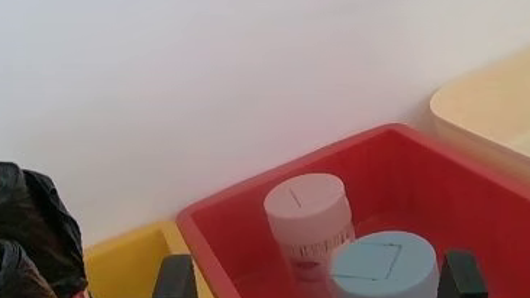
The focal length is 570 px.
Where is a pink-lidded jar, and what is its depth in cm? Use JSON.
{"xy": [307, 207], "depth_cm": 33.9}
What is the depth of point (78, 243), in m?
0.282
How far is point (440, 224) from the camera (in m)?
0.408
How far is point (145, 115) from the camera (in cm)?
35.9
